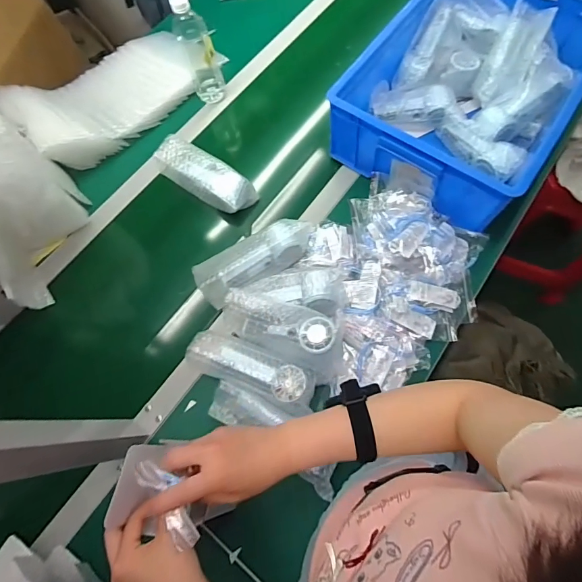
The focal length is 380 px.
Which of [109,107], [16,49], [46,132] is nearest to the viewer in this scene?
[46,132]

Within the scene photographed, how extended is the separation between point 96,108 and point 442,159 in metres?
0.70

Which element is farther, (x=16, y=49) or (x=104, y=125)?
(x=16, y=49)

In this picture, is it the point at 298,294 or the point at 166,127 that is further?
the point at 166,127

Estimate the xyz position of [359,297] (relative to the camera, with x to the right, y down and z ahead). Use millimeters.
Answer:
(116, 6, 643)

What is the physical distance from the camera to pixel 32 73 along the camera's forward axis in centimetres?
123.0

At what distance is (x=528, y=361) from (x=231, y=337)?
3.248 ft

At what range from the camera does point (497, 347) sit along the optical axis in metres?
1.23

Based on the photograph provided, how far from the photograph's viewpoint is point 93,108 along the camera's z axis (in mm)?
778

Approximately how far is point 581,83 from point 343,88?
388 millimetres

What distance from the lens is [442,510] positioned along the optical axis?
271 millimetres

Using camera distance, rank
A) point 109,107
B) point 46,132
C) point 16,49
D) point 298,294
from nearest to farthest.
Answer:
point 298,294, point 46,132, point 109,107, point 16,49

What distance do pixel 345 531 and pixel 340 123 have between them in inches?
22.90

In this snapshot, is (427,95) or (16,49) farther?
(16,49)

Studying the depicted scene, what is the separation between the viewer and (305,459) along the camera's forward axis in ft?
1.33

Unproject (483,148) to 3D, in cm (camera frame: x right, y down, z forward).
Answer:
(35.6, -26.6, 66.9)

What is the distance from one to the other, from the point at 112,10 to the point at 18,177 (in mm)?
1412

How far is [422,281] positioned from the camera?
634 millimetres

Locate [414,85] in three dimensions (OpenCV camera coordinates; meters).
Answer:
(0.256, -0.427, 0.737)

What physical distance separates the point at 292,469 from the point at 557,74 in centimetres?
76.7

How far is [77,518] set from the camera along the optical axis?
62.3cm

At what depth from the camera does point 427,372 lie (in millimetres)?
614

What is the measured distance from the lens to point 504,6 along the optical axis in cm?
69.4
